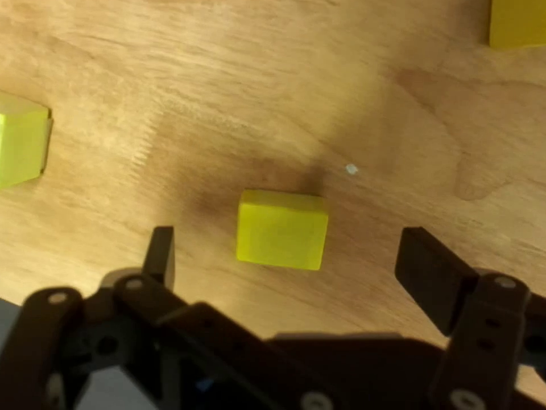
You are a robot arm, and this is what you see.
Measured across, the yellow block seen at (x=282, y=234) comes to 3.7 centimeters.
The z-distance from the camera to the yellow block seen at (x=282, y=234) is 17.5 centimeters.
